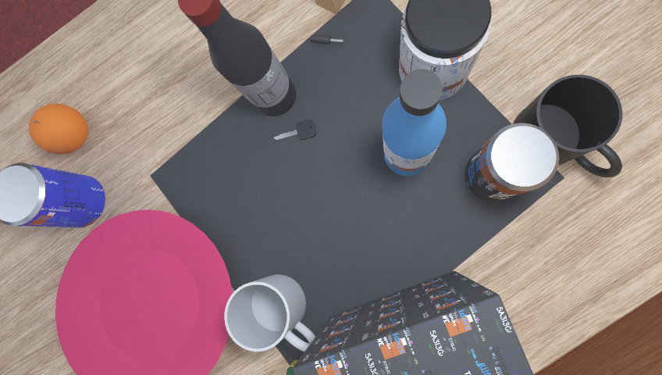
(1) What's the 3D distance the bottle at (243, 56) to the mug at (578, 120), in cm?
Solution: My estimate is 39.4 cm.
(2) From the camera, how far is the spot at (572, 244), in cm?
Solution: 48.2 cm from the camera.
(3) Estimate depth: the bottle at (243, 56). I need it in cm.
Solution: About 39.7 cm from the camera.
